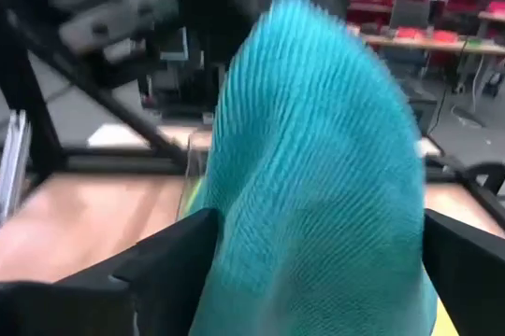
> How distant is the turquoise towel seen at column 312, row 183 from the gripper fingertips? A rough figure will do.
3cm in a straight line.
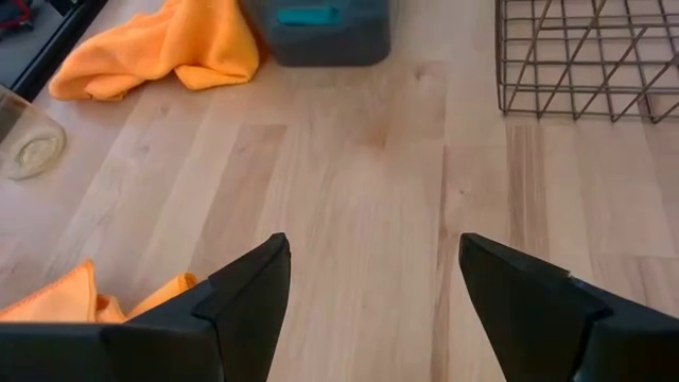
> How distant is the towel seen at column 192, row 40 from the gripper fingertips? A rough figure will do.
33cm in a straight line.
